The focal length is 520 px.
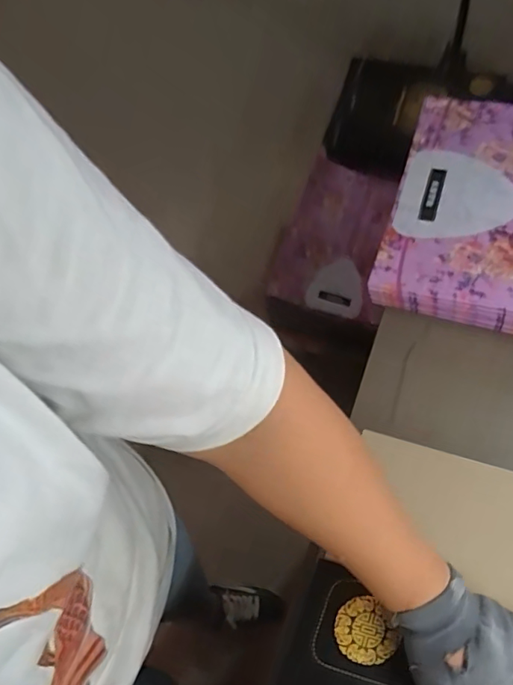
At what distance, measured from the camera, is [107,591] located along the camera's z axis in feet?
1.244

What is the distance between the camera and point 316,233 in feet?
4.470

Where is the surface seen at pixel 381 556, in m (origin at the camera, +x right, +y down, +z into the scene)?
(0.079, 0.136, 0.303)

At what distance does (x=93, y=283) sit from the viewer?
9.06 inches

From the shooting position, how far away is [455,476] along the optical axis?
17.16 inches

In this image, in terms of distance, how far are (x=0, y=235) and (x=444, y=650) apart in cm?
33.9

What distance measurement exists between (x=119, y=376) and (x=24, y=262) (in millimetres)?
57

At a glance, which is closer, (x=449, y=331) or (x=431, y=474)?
(x=431, y=474)

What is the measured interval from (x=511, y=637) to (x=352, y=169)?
4.344 ft

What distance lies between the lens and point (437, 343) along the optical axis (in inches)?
22.16

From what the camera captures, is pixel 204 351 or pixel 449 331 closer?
pixel 204 351

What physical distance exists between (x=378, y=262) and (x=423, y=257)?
0.165 ft

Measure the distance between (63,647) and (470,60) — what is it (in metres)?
1.970

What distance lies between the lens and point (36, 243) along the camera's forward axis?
21.6 centimetres

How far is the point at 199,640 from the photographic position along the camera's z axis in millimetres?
1065

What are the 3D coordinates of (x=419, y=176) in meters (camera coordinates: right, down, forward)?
(0.204, -0.191, 0.680)

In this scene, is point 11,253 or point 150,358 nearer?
point 11,253

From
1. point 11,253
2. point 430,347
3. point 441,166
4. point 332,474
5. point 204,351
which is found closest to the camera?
point 11,253

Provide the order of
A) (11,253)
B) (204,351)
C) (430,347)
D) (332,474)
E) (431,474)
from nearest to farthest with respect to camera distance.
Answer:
(11,253) → (204,351) → (332,474) → (431,474) → (430,347)

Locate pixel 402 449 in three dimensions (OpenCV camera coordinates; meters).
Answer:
(0.134, 0.097, 0.455)

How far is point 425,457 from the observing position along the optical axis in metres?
0.446

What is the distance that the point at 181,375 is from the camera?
0.846ft
